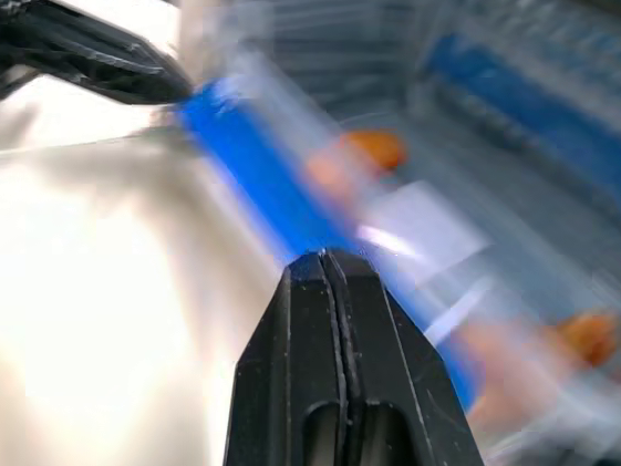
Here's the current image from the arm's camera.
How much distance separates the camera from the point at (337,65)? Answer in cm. 27.8cm
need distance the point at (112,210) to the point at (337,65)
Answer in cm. 16.2cm
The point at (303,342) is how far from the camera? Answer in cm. 6.3cm
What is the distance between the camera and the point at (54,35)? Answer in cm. 17.6cm
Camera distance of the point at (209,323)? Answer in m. 0.194m
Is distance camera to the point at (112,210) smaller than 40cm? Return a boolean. true
